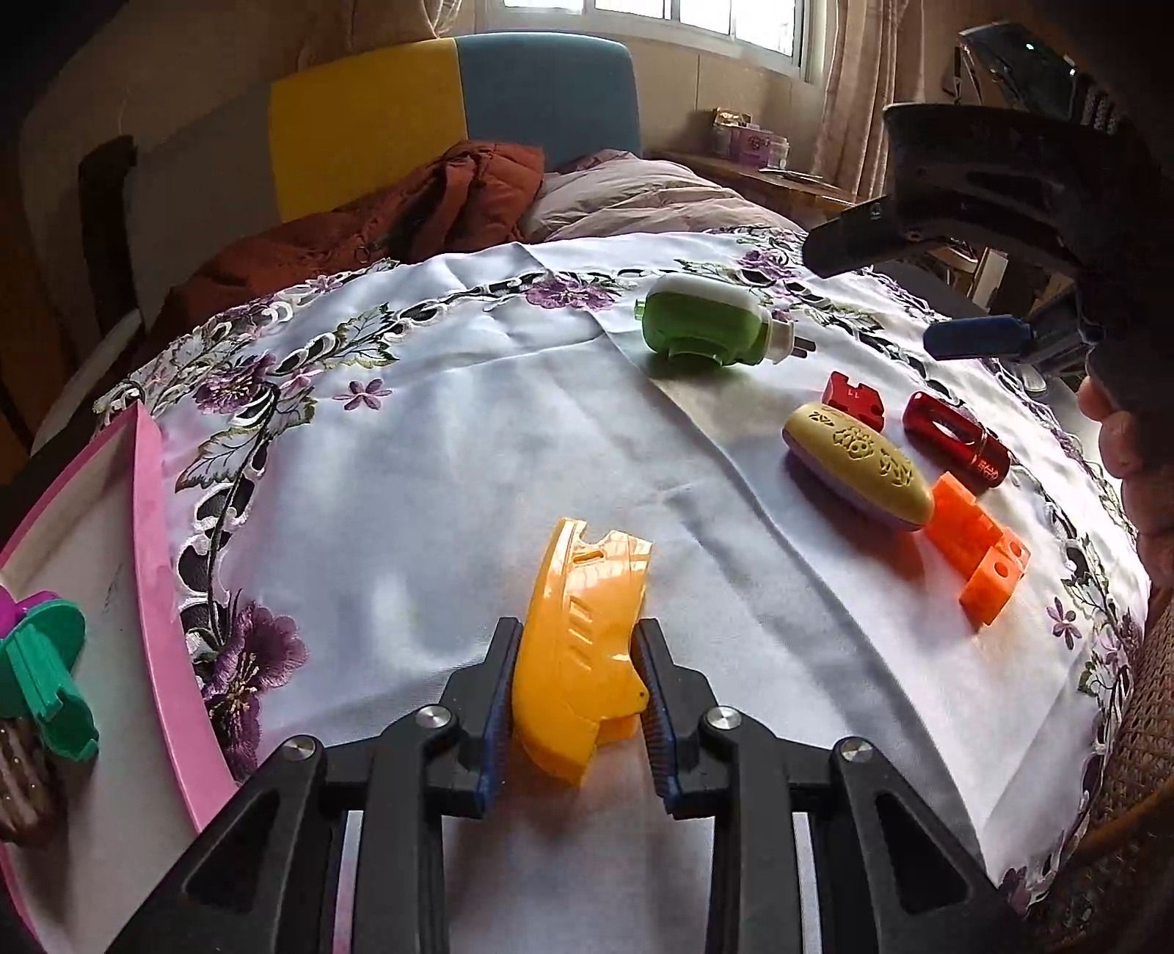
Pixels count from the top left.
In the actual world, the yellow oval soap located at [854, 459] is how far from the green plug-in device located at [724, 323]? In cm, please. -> 8.8
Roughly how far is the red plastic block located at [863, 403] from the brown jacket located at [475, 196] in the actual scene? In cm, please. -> 54.7
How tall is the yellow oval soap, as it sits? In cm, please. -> 2.5
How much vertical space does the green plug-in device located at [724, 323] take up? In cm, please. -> 4.3
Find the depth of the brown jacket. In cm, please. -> 48.4
